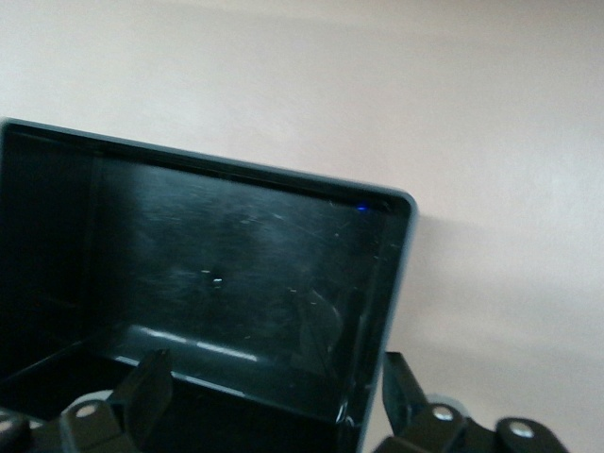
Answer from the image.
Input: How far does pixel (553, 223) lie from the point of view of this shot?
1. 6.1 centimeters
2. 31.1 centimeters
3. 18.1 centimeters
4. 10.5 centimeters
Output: 2. 31.1 centimeters
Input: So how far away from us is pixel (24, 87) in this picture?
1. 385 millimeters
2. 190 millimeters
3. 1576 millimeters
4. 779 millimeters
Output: 1. 385 millimeters
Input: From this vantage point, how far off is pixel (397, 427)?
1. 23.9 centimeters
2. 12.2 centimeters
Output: 2. 12.2 centimeters
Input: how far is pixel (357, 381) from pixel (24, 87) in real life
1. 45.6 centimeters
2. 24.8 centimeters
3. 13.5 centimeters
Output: 1. 45.6 centimeters
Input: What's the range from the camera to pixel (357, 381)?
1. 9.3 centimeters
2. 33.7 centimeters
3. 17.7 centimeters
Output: 2. 33.7 centimeters
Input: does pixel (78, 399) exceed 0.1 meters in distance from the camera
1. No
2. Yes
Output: 2. Yes
